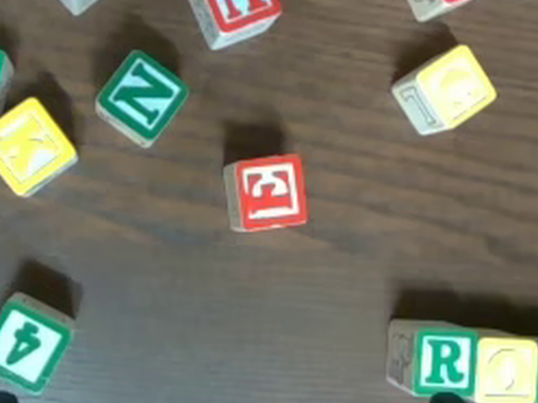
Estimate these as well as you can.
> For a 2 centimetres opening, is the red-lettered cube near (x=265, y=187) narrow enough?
No.
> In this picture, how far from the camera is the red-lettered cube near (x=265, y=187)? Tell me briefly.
Somewhere near 30.5 centimetres.
